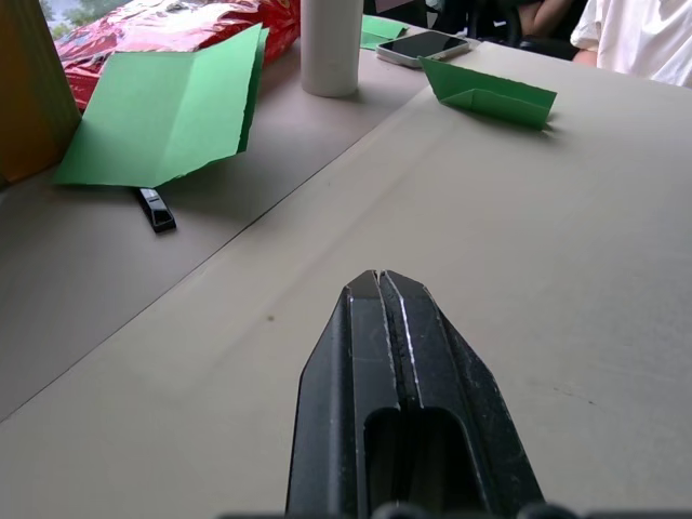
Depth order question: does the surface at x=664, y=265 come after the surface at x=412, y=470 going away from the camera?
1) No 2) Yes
2)
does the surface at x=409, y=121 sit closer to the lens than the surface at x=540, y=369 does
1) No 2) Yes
1)
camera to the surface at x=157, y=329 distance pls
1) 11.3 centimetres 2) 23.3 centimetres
2)
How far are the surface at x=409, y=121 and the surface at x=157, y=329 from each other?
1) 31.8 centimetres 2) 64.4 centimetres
1)
